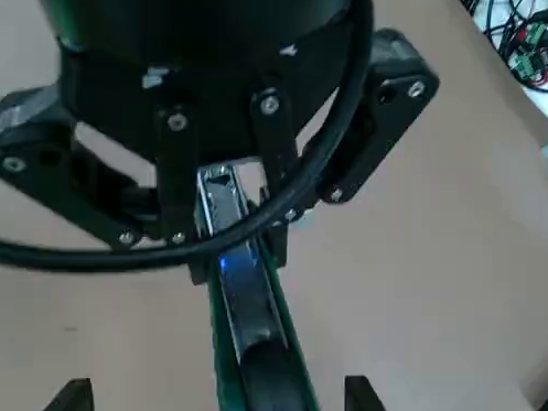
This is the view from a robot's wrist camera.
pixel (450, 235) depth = 56.9 cm
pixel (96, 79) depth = 10.8 cm
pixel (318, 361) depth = 52.3 cm
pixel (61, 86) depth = 11.2 cm
